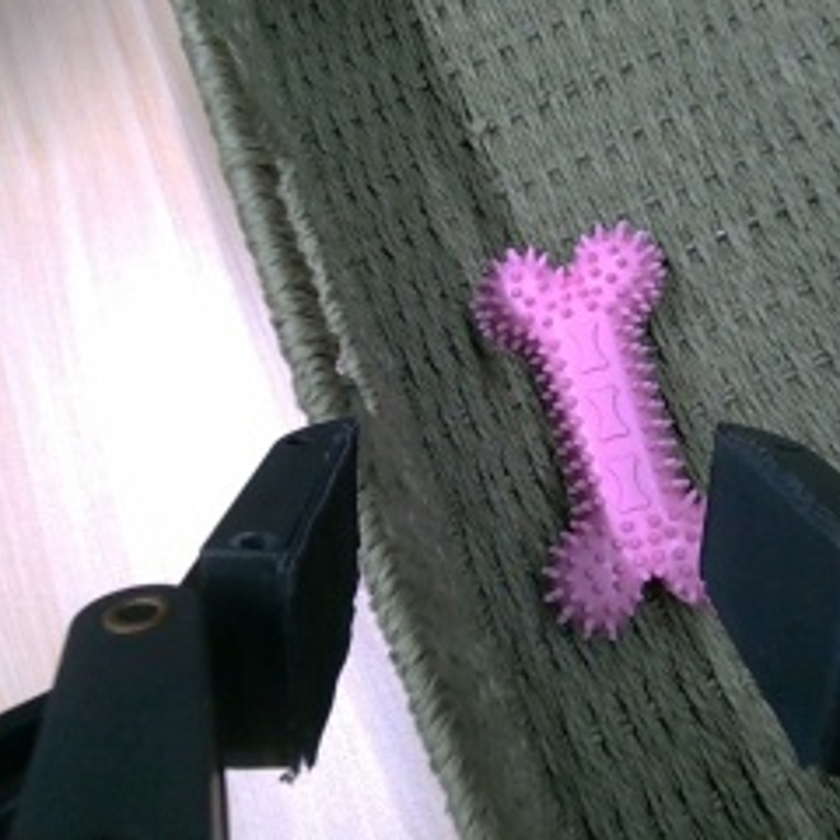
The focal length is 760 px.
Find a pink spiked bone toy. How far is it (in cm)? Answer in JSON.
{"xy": [565, 313], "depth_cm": 22.3}
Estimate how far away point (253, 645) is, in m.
0.07
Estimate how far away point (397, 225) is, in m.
0.27
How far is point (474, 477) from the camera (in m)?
0.24
